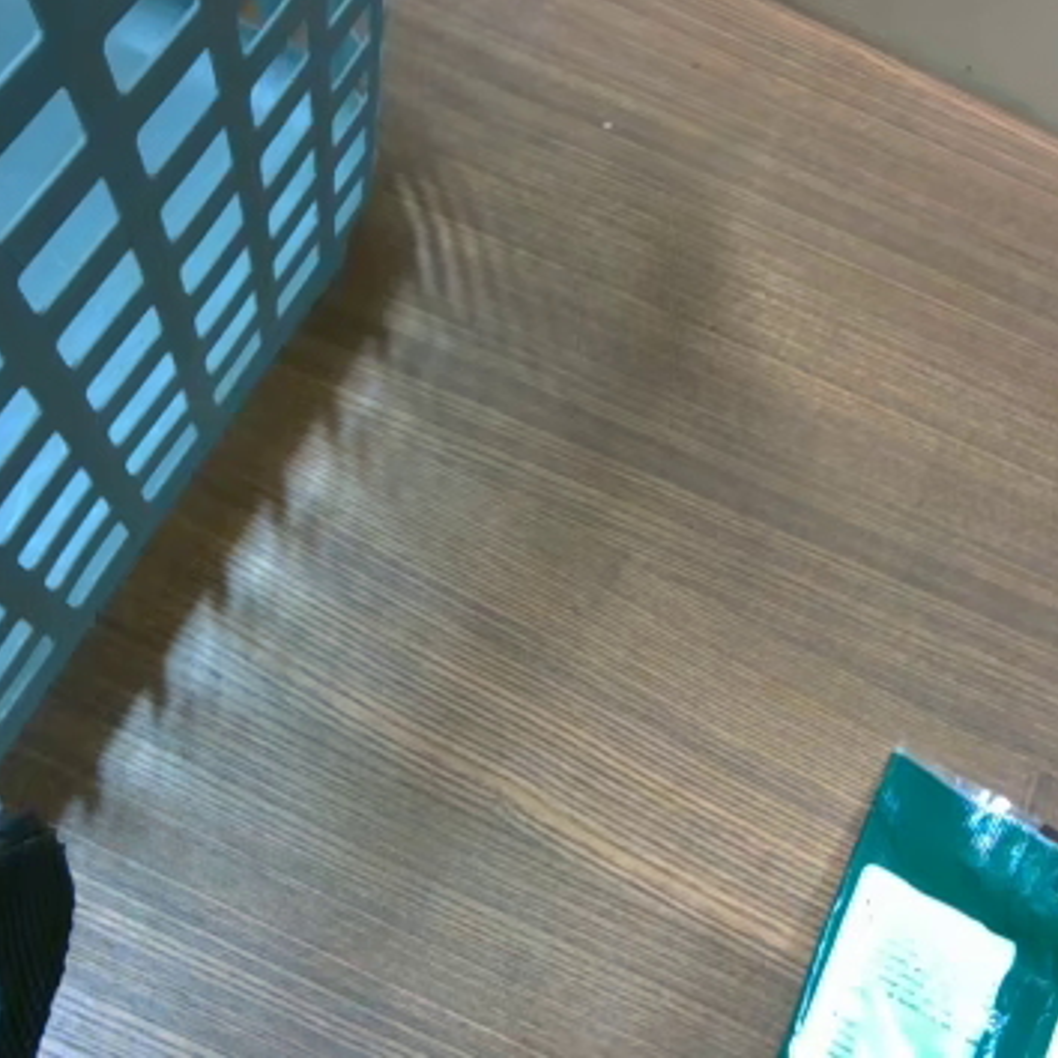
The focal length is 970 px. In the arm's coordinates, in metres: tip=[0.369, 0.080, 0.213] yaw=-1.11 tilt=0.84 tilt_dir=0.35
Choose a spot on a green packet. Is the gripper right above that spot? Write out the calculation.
Green packet: at (942, 978)
Where the gripper would land: (490, 891)
Offset right in the image ≈ 0.141 m
Offset up in the image ≈ -0.026 m
Image right, in the arm's axes = (cos(yaw), sin(yaw)) = (cos(-1.11), sin(-1.11)) = (0.445, -0.896)
Image up, in the arm's axes = (-sin(yaw), cos(yaw)) = (0.896, 0.445)
Move = offset right · image right + offset up · image up = 0.141 · (0.445, -0.896) + (-0.026) · (0.896, 0.445) = (0.039, -0.138) m
Target = tip + move = (0.369, 0.080) + (0.039, -0.138) = (0.408, -0.058) m
Length of the move = √(0.039² + (-0.138)²) = 0.143 m
Lined up (within 0.02 m)? 0.143 ≥ 0.02, so no
